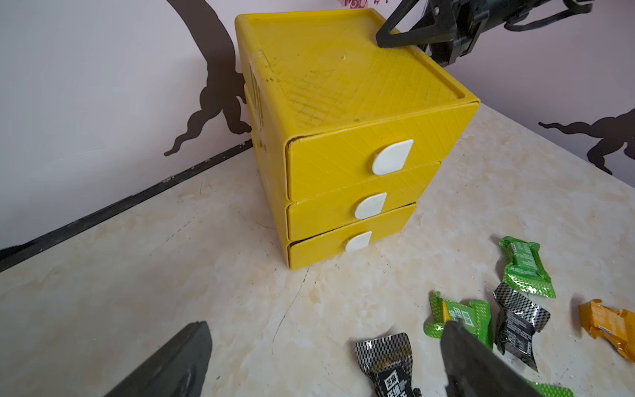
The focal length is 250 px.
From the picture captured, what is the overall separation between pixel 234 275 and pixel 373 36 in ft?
1.077

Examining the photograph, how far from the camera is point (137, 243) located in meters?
0.351

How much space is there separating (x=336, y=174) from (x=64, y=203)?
15.85 inches

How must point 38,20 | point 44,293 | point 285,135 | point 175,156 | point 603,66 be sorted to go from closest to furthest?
point 285,135
point 38,20
point 44,293
point 175,156
point 603,66

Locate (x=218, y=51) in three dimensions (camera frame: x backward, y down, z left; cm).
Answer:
(-39.6, -21.8, 15.6)

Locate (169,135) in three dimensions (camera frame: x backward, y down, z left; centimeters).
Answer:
(-41.2, -9.7, 24.2)

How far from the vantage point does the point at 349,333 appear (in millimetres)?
311

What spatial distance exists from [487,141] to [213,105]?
0.582 m

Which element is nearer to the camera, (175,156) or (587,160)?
(175,156)

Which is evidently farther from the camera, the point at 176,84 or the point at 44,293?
the point at 176,84

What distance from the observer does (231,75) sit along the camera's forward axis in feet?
1.413

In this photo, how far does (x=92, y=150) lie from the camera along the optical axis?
0.352m

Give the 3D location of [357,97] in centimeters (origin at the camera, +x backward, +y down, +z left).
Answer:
(-21.6, -8.2, -3.5)

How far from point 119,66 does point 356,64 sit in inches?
12.04

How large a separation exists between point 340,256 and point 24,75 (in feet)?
1.381

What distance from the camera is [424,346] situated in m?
0.312

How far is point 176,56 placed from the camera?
360mm

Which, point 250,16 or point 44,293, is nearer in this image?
point 250,16

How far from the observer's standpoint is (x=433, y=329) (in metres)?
0.315

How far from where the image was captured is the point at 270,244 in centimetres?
37.0

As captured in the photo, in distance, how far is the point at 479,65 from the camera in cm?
68.5

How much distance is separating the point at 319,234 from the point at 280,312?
107 millimetres

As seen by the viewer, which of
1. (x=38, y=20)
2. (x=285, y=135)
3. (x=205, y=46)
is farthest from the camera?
(x=205, y=46)
